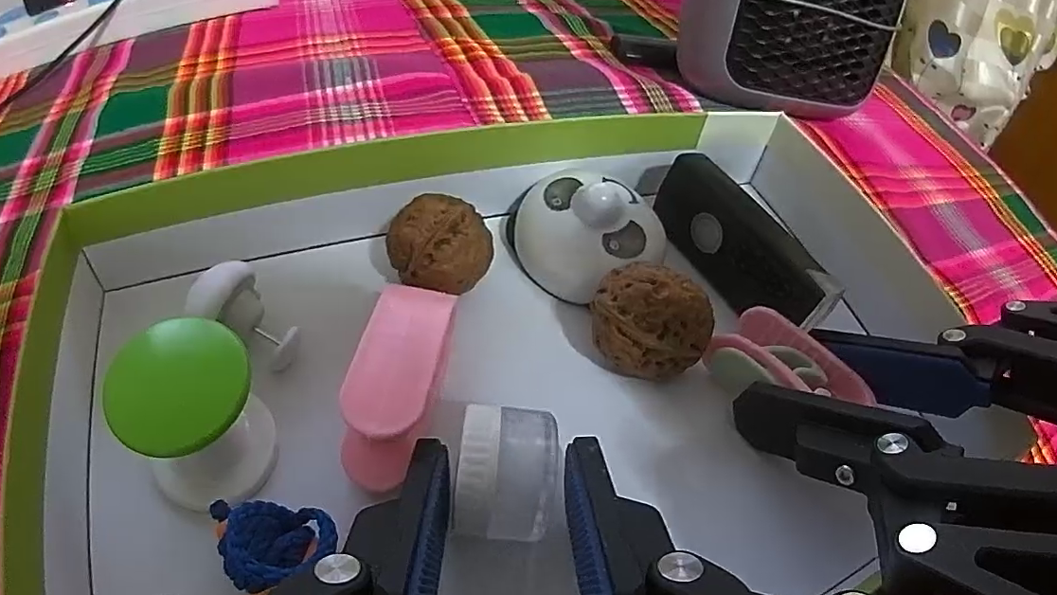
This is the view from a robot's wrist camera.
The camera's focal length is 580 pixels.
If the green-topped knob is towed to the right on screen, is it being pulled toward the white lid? yes
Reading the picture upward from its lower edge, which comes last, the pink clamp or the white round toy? the white round toy
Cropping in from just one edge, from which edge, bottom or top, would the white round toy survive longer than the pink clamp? bottom
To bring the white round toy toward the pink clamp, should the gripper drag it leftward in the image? yes
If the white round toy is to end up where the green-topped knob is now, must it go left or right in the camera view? left
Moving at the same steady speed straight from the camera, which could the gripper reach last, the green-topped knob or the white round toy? the white round toy
